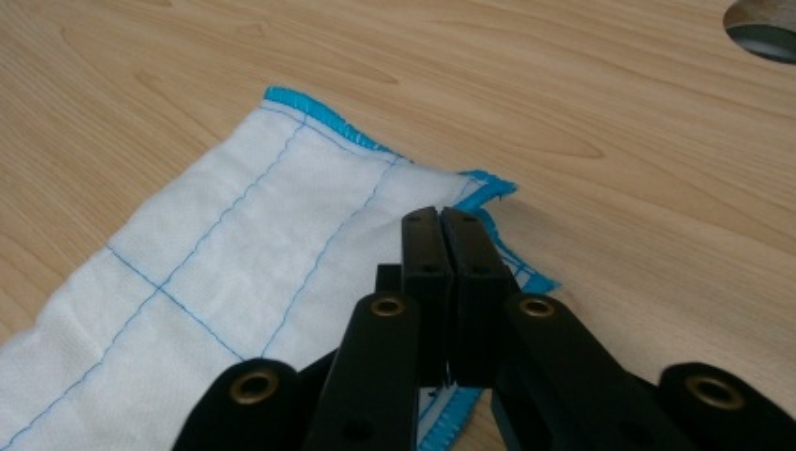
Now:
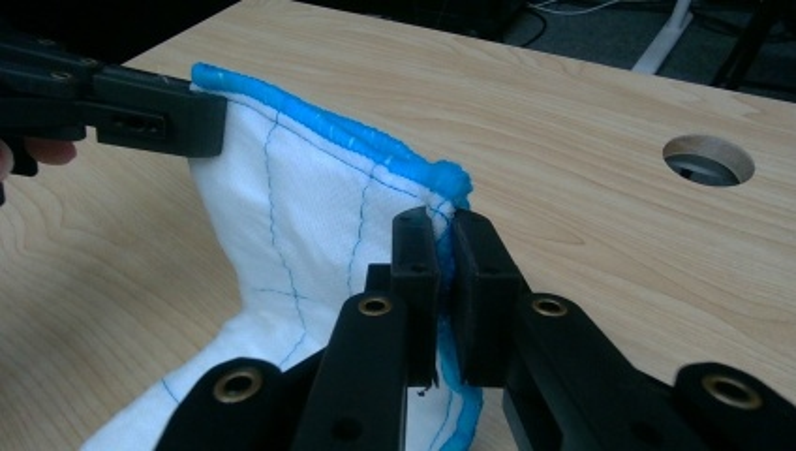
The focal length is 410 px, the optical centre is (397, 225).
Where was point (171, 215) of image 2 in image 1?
[54, 138]
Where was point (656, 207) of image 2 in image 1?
[710, 100]
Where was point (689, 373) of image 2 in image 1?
on the gripper
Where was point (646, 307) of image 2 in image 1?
[692, 246]
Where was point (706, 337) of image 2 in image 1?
[783, 290]
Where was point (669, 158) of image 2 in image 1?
[732, 30]
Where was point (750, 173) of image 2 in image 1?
out of view
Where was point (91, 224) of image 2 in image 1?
out of view
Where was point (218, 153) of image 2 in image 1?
moved
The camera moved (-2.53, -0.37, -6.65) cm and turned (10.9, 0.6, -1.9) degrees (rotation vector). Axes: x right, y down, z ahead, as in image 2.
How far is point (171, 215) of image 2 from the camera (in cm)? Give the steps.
Same point in image 1: (54, 138)
Lens distortion: small
Without the rotation = (54, 138) rotated by (-10.9, -0.6, 1.9) degrees = (57, 206)
Disparity in x = 57 - 171 = -114 px
Pixels from centre = 57 - 397 = -340 px
Depth = (focal length * move right - pixels from centre * move ahead) / disparity = (410 * (-2.53) - (-340) * (-6.65)) / (-114) = (-1037.3 - 2261) / (-114) = -3298.3 / (-114) = 28.9 cm
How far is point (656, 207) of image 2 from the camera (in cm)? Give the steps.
Same point in image 1: (710, 100)
Lens distortion: small
Without the rotation = (710, 100) rotated by (-10.9, -0.6, 1.9) degrees = (695, 192)
Disparity in x = 695 - 656 = 39 px
Pixels from centre = 695 - 397 = 298 px
Depth = (focal length * move right - pixels from centre * move ahead) / disparity = (410 * (-2.53) - 298 * (-6.65)) / 39 = (-1037.3 - (-1981.7)) / 39 = 944.4 / 39 = 24.2 cm
